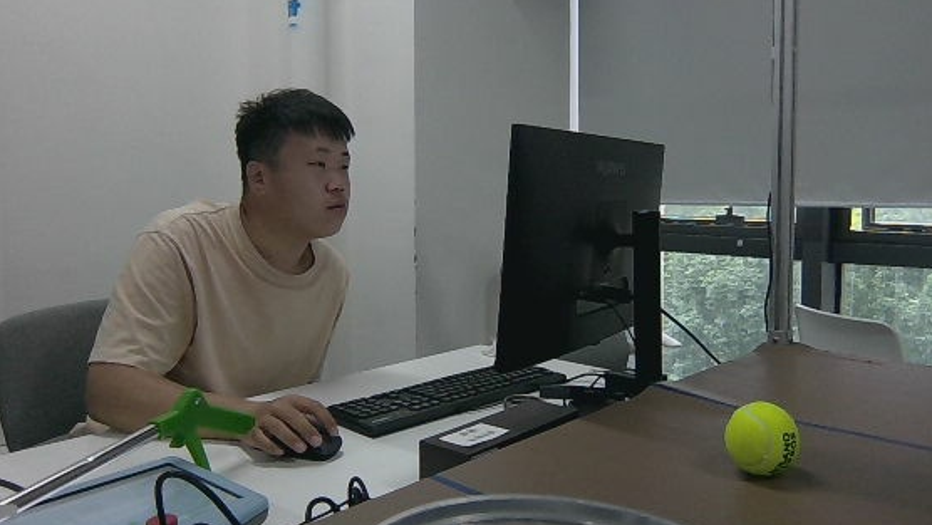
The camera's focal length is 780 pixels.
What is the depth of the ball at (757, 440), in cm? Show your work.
Actual size ≈ 6.7 cm
Endpoints: (729, 455), (794, 422)
Size in the image = sqrt((794 - 729)^2 + (455 - 422)^2) = 73 px
Distance from the camera = focal length * actual size / size in the image = 780 * 6.7 / 73 = 71.6 cm
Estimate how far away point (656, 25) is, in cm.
267.5
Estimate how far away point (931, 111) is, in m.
2.180
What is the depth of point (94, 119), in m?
2.274
